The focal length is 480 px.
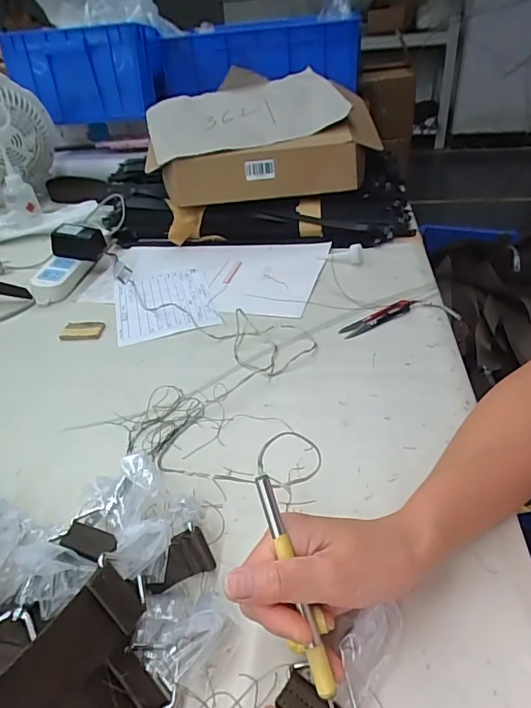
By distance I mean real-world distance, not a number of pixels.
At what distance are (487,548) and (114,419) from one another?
1.205ft

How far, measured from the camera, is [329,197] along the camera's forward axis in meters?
0.869

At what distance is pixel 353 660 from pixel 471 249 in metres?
1.181

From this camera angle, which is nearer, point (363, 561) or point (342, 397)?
point (363, 561)

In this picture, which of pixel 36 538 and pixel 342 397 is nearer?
pixel 36 538

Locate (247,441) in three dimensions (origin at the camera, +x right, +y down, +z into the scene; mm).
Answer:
(-17, 85, 461)

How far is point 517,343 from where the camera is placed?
0.854 m

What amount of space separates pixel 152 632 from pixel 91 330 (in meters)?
0.445

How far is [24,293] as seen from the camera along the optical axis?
74.3 centimetres

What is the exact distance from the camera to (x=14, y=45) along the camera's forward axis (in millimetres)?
1146

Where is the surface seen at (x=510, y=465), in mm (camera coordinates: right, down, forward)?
(184, 84, 359)

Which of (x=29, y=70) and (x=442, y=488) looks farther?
(x=29, y=70)

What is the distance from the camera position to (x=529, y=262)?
52.69 inches

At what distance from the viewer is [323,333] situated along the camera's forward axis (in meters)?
0.606

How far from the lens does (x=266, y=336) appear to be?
611 millimetres

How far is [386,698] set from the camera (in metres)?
0.277

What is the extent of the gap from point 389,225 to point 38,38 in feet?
3.145

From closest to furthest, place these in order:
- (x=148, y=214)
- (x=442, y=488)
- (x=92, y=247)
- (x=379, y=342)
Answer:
1. (x=442, y=488)
2. (x=379, y=342)
3. (x=92, y=247)
4. (x=148, y=214)

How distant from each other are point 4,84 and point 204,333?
833 mm

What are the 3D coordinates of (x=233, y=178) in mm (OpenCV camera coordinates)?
(-58, -316, 856)

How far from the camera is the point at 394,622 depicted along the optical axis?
0.987 feet

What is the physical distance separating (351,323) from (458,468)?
0.298 metres

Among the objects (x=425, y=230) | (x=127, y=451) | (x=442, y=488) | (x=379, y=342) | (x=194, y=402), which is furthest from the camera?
(x=425, y=230)
